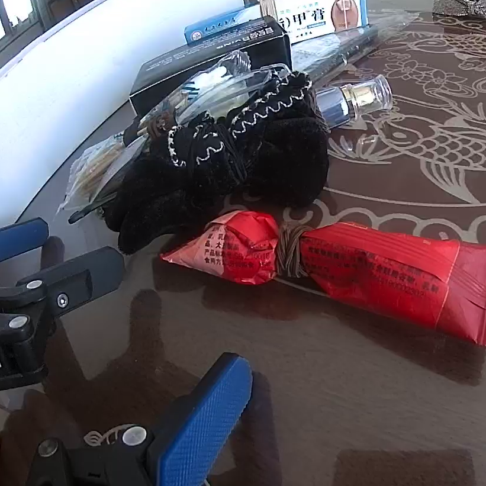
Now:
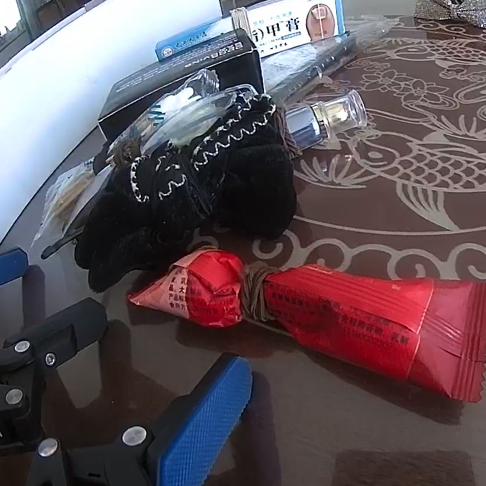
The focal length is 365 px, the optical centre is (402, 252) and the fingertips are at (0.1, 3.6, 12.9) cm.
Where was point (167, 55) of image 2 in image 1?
[196, 38]
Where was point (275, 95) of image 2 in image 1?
[308, 75]
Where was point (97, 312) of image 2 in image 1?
[116, 262]
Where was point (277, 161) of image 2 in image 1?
[312, 132]
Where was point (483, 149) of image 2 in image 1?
out of view
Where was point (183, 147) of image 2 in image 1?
[219, 118]
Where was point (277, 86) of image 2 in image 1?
[304, 70]
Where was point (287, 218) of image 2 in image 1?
[319, 186]
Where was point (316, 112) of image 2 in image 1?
[345, 93]
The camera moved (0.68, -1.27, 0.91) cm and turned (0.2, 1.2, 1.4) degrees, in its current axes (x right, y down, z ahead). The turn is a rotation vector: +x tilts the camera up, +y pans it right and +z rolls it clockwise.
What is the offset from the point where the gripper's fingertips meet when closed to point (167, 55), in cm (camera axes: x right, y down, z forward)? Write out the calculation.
In image 1: (196, 38)
Lens distortion: too large to triangulate
Estimated depth ≈ 18.8 cm
Right of the camera ≈ -16.4 cm
Down from the camera ≈ -13.8 cm
Offset = (right, down, depth) - fingertips = (-16.4, -13.8, 18.8) - (0.1, 3.6, 12.9) = (-16.5, -17.4, 5.9) cm
If I closed now, would that point be between the fingertips? no
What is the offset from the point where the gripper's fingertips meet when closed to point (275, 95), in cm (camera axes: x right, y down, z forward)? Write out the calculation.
In image 1: (308, 75)
Lens distortion: too large to triangulate
Estimated depth ≈ 19.3 cm
Right of the camera ≈ -7.5 cm
Down from the camera ≈ -9.3 cm
Offset = (right, down, depth) - fingertips = (-7.5, -9.3, 19.3) - (0.1, 3.6, 12.9) = (-7.6, -12.9, 6.4) cm
If I closed now, would that point be between the fingertips? no
